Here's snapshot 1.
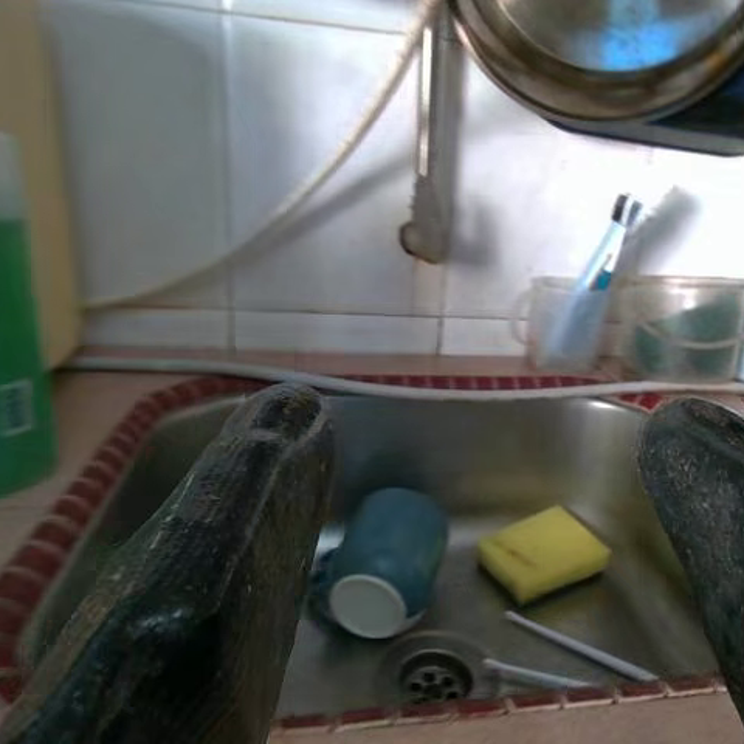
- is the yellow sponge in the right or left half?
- Right
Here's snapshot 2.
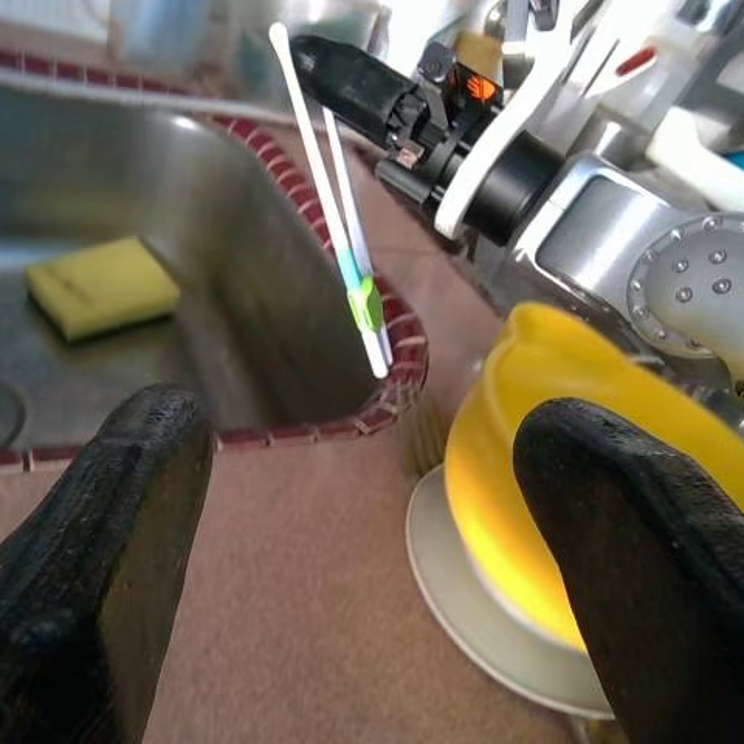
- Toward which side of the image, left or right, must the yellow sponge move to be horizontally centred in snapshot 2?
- Right
